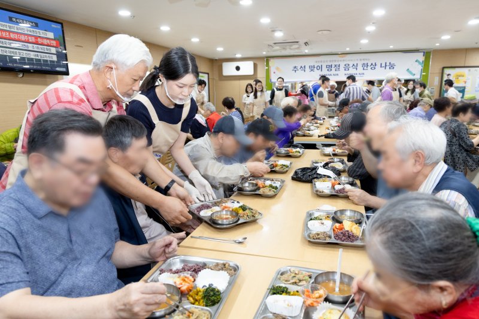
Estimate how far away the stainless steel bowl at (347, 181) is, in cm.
320.9
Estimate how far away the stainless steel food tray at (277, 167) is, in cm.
390.7
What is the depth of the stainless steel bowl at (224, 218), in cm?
224.6
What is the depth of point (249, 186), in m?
2.977
